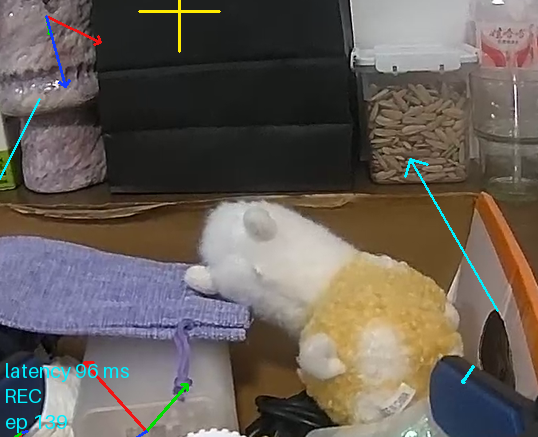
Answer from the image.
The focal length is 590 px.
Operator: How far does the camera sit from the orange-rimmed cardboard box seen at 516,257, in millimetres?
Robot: 226 millimetres
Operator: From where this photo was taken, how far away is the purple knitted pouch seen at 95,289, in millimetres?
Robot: 261 millimetres
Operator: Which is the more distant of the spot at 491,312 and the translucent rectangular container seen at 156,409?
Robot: the spot at 491,312
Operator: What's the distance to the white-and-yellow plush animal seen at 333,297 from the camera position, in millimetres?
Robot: 218 millimetres
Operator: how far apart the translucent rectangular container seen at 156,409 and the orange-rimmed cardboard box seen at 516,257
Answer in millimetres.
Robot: 152 millimetres
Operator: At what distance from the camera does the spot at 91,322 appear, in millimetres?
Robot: 236 millimetres
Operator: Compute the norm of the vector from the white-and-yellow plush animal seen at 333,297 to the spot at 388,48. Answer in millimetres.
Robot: 396 millimetres
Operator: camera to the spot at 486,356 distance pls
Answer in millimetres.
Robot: 233 millimetres
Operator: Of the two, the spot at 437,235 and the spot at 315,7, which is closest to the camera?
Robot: the spot at 437,235
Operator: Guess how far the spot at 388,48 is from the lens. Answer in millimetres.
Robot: 551 millimetres
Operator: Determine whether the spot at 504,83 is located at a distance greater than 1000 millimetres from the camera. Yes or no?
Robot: no
